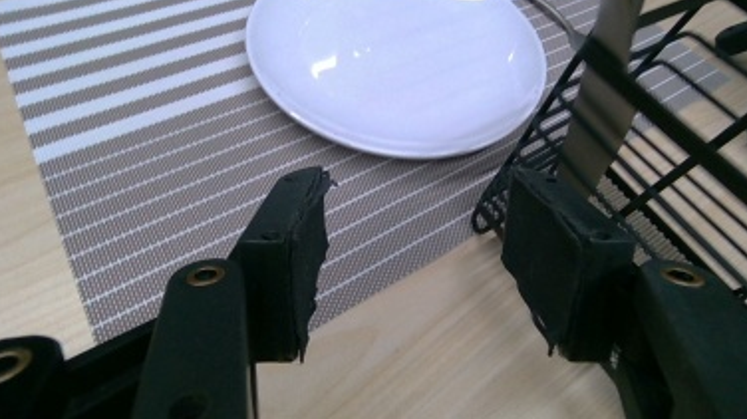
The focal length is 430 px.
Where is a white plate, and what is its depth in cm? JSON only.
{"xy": [398, 56], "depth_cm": 29.9}
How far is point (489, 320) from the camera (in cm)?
21.2
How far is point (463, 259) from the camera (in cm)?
22.8
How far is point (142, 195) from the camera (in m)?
0.226
